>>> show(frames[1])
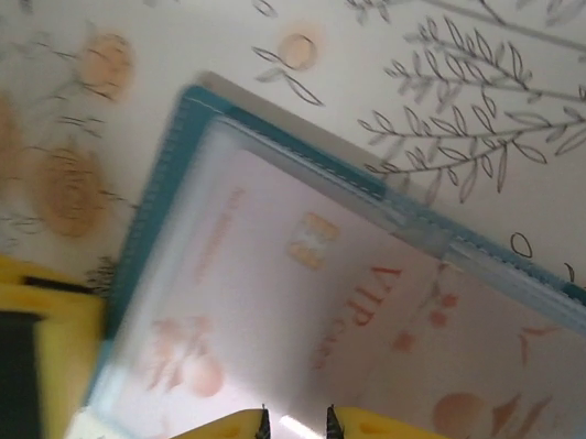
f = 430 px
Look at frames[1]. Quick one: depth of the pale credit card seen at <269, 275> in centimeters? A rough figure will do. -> 11 cm
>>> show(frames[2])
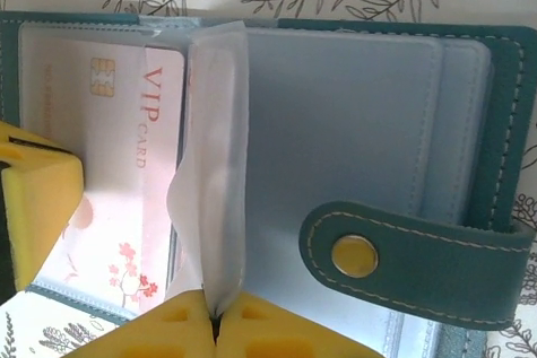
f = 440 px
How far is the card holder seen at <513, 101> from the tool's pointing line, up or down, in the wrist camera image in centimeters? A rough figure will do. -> up: 4 cm
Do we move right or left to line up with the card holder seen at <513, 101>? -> right
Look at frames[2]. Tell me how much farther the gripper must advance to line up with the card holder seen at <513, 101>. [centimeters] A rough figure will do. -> 2 cm
